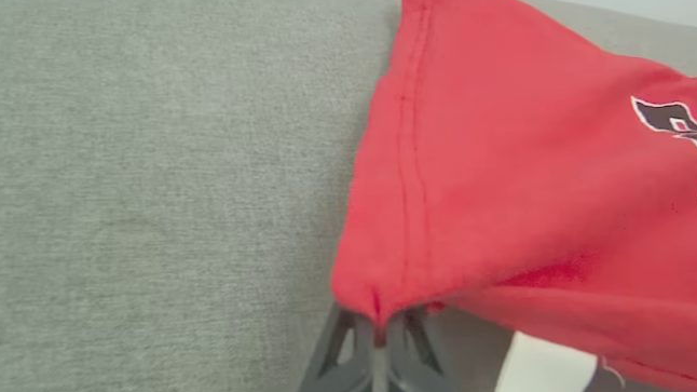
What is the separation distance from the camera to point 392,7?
0.334m

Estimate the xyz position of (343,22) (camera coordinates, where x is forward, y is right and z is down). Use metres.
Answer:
(0.303, -0.002, -0.094)

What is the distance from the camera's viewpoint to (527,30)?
299mm

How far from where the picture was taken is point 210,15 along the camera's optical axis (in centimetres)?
27.3

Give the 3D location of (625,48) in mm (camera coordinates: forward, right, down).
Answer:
(399, 207, -110)

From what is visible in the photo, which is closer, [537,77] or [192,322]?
[192,322]

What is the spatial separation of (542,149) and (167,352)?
17.0cm

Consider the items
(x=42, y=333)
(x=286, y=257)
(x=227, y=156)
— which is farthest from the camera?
(x=227, y=156)

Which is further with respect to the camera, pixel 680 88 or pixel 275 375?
pixel 680 88

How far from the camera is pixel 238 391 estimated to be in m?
0.142

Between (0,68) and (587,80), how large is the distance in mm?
264

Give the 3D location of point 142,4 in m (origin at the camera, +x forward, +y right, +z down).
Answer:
(0.265, -0.098, -0.091)

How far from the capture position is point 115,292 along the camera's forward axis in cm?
15.3

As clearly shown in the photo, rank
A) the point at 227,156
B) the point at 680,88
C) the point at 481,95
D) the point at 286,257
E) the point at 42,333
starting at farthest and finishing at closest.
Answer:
the point at 680,88 > the point at 481,95 > the point at 227,156 > the point at 286,257 > the point at 42,333

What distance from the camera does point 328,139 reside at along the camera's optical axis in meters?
0.223

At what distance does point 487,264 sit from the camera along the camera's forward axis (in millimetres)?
153

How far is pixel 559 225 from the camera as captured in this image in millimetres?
179

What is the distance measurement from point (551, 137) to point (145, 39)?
0.186 meters

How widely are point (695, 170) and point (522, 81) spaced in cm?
8.9

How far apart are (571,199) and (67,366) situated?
6.86 inches

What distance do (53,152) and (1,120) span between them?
25 mm

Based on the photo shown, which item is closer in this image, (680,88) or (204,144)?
(204,144)

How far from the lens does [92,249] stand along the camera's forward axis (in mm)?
162
